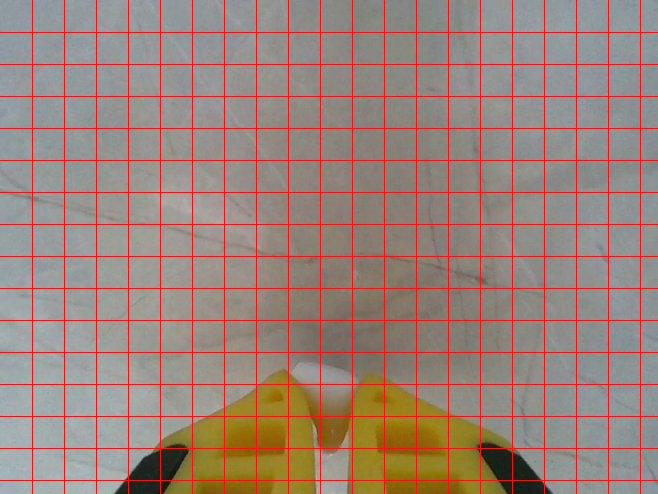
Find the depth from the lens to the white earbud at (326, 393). 84 millimetres
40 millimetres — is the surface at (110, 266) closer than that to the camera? no
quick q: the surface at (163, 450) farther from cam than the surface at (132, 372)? no
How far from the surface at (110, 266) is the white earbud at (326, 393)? 56 millimetres
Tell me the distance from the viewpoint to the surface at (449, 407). 106 millimetres
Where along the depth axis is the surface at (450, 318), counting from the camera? 91 millimetres
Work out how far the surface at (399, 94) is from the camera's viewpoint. 68 millimetres
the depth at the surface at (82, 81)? 71 millimetres
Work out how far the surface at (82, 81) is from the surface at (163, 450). 64 millimetres
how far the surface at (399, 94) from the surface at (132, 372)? 98 millimetres
